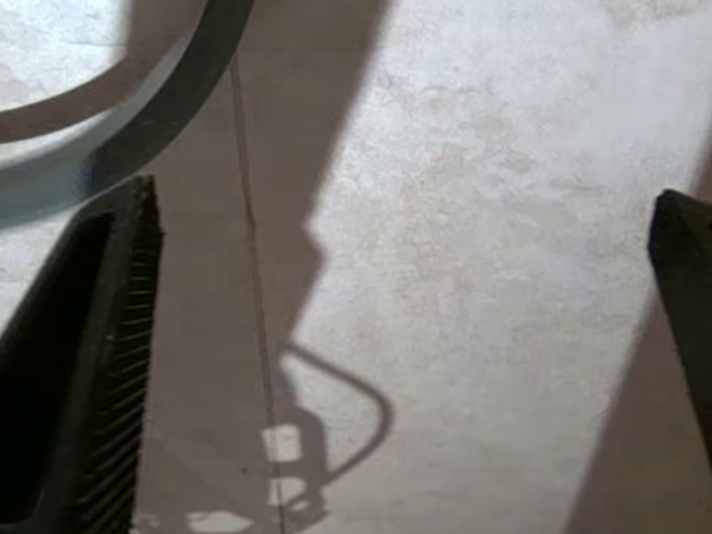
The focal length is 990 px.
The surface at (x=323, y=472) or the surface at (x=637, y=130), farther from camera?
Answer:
the surface at (x=323, y=472)
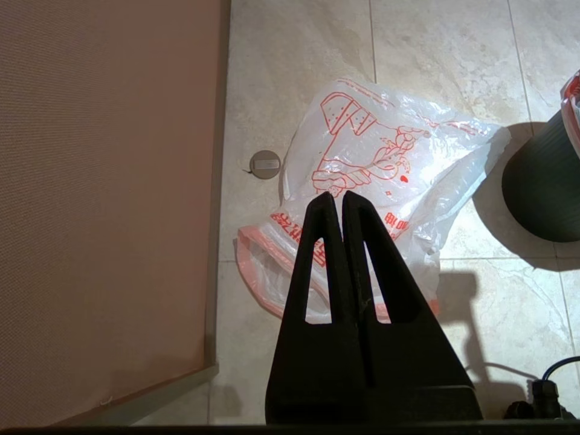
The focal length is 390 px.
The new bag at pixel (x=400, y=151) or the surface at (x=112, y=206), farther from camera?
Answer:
the new bag at pixel (x=400, y=151)
